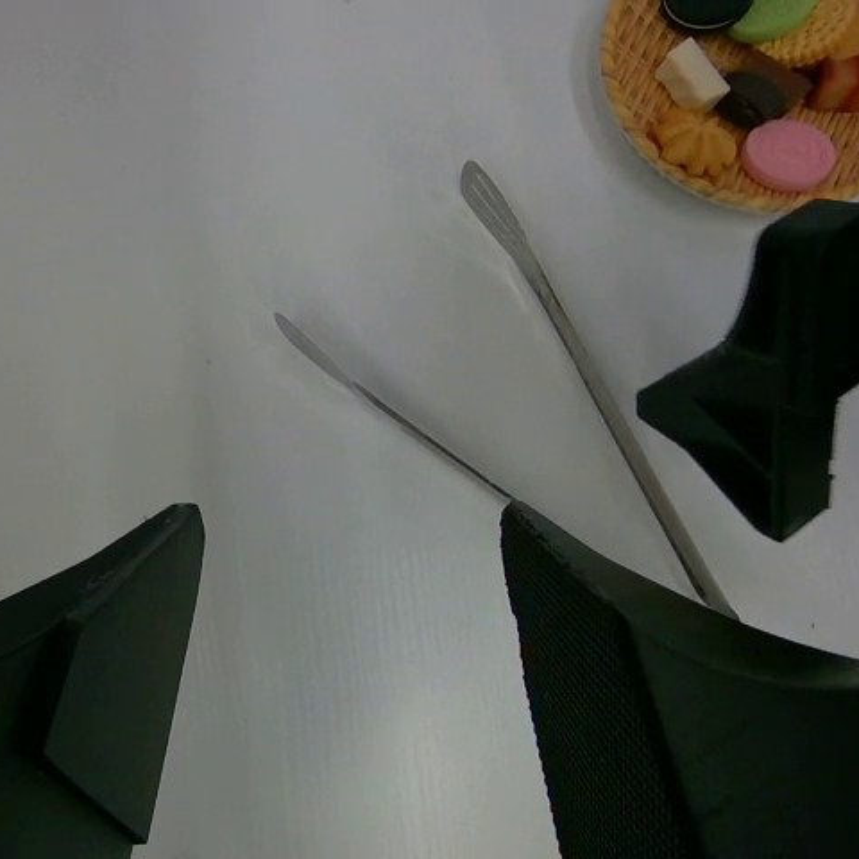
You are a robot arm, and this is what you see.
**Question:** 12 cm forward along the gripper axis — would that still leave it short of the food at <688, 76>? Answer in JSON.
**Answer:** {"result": true}

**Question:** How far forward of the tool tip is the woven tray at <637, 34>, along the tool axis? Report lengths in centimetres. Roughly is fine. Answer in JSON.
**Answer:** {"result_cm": 33}

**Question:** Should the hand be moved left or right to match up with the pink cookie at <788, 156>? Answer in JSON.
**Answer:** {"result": "right"}

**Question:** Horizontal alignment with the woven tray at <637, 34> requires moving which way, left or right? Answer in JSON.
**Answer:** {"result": "right"}

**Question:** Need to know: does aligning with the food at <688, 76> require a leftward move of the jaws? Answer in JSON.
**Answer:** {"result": false}

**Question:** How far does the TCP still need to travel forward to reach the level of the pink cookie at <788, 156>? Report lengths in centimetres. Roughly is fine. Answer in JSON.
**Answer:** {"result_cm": 26}

